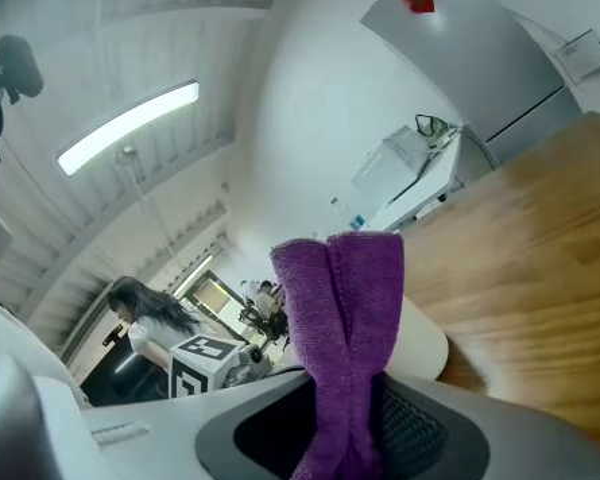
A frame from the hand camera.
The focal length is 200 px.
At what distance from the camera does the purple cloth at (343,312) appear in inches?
3.3 inches
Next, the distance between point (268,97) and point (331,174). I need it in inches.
44.3 inches
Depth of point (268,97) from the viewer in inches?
84.8 inches
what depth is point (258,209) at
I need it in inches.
143.2 inches
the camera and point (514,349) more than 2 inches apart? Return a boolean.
true
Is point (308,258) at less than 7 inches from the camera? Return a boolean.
true
